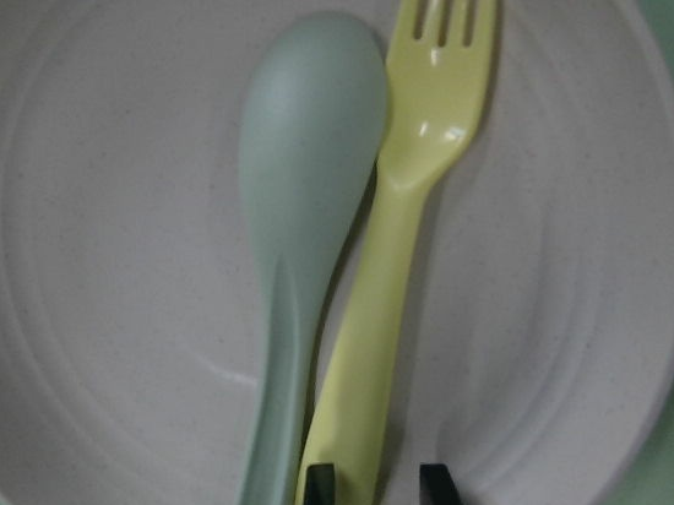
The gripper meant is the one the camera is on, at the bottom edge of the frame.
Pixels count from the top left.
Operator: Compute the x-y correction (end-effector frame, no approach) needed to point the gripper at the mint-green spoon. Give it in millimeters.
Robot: left by 16 mm and up by 102 mm
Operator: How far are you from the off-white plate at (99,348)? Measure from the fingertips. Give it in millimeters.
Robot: about 93 mm
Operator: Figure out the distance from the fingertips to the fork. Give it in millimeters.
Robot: about 117 mm
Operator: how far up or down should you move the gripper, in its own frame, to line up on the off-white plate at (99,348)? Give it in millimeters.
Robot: up by 41 mm
